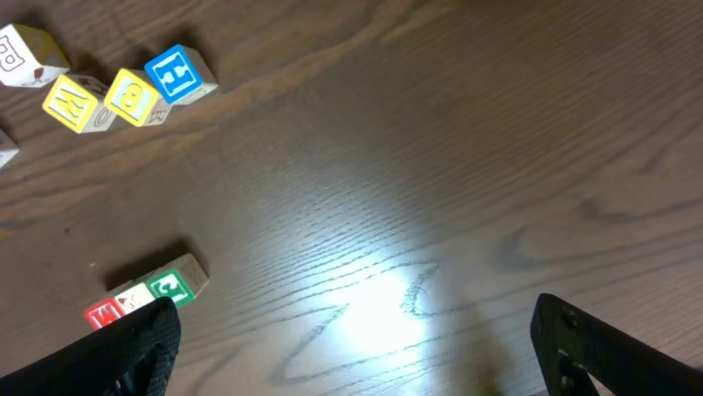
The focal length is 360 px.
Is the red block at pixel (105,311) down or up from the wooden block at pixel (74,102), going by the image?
down

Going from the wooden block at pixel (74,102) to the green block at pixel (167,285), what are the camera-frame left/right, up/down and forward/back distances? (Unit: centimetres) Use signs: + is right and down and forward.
[4.8, 13.4, 3.4]

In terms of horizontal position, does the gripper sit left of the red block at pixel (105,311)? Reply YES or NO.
NO

